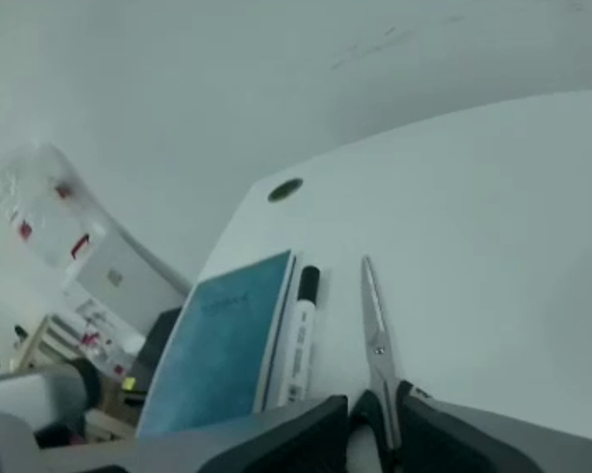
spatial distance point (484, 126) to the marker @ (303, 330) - 0.389 metres
